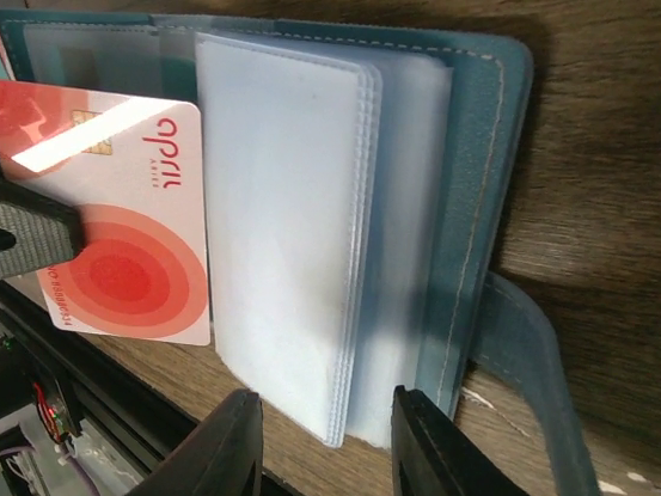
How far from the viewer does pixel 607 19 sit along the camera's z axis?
0.220ft

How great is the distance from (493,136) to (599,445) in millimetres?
63

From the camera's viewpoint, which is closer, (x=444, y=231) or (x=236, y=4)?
(x=444, y=231)

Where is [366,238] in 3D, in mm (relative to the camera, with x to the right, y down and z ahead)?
(7, -2, 93)

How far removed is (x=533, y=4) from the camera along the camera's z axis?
0.238 ft

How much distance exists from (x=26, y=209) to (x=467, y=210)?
11.0 centimetres

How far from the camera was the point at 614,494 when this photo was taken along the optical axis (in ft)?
0.300

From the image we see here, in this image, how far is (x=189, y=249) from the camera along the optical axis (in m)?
0.131

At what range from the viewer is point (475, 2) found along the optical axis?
0.078 metres

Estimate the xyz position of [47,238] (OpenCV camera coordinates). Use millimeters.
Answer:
(-78, -3, 125)

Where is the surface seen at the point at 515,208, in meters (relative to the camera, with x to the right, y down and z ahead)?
(0.034, -0.007, 0.085)

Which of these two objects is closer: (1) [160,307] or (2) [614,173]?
(2) [614,173]

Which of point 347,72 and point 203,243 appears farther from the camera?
point 203,243

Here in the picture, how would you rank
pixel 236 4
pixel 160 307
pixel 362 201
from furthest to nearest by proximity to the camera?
pixel 160 307, pixel 236 4, pixel 362 201

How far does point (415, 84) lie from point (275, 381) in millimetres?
87

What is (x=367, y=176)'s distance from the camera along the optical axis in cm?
8.7

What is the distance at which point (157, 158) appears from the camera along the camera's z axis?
0.117 meters

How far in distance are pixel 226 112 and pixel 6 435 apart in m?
0.804

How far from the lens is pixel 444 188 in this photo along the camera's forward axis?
0.275 feet

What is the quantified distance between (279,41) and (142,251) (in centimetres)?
7.3

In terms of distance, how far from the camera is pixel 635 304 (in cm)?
7.7

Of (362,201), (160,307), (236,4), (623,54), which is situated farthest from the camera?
(160,307)

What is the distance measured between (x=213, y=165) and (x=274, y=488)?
0.149 metres
